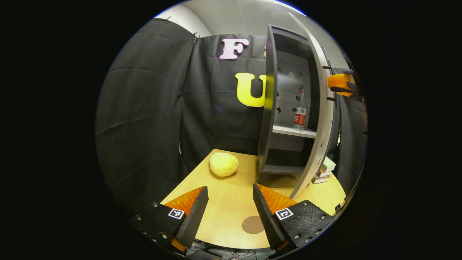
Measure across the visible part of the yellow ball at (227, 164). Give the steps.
Actual size ≈ 16.5 cm
Endpoints: (209, 164), (238, 164)
Size in the image = 238 − 209 = 29 px
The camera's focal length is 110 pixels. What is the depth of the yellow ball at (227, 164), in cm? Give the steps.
Distance = focal length × actual size / size in the image = 110 × 16.5 / 29 = 62.6 cm
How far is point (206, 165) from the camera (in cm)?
74.7
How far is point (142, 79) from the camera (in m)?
0.553
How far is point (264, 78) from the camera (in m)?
0.839
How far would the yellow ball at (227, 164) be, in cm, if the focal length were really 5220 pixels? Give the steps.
Distance = focal length × actual size / size in the image = 5220 × 16.5 / 29 = 2970.0 cm
